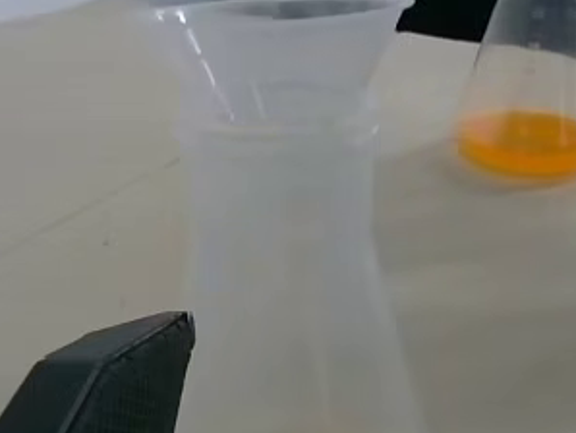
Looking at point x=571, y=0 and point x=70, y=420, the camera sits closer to point x=70, y=420.
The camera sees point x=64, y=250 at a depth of 39.2 cm.
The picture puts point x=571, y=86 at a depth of 41.8 cm.
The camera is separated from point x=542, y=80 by 41.5 cm.
